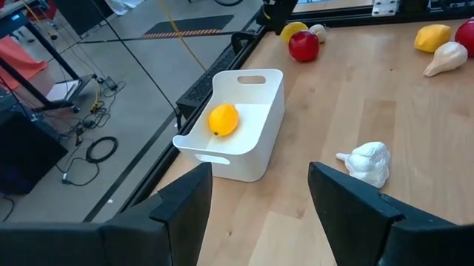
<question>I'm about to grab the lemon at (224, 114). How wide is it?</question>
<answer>0.059 m</answer>
